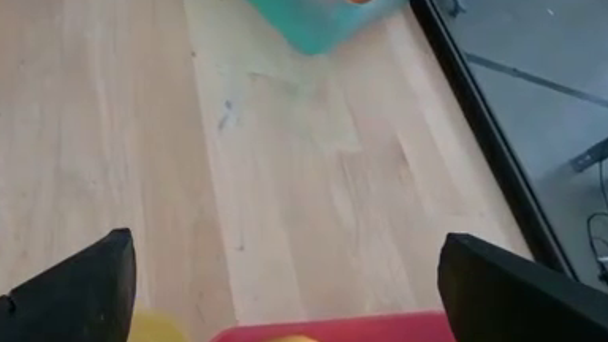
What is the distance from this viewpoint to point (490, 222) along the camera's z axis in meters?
0.46

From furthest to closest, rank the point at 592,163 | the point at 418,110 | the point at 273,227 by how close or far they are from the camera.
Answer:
the point at 592,163, the point at 418,110, the point at 273,227

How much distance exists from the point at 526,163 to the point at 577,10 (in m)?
2.20

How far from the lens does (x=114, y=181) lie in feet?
0.91

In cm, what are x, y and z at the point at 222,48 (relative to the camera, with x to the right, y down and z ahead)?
(-6.4, -9.6, 39.1)

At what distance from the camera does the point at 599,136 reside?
303.8cm

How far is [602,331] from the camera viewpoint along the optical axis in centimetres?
6.9

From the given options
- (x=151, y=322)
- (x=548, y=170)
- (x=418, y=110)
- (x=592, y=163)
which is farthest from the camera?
(x=592, y=163)

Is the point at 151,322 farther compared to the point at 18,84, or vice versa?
the point at 18,84

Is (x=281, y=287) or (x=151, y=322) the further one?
(x=281, y=287)

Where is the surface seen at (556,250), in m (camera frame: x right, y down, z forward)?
(0.210, 0.067, 0.460)

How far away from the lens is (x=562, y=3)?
3.96 m

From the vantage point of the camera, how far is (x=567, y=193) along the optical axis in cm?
248.9

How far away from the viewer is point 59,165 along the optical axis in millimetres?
263

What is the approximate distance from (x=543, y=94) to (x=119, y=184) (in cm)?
304.2

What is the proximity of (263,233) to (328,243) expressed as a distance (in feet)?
0.16

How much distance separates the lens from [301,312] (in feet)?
0.99

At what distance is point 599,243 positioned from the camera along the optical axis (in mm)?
2389

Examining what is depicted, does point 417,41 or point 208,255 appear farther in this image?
point 417,41

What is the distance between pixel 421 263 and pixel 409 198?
0.184 feet

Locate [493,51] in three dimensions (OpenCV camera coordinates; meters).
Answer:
(1.010, -0.650, 2.904)

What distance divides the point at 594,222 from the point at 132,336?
8.746 feet
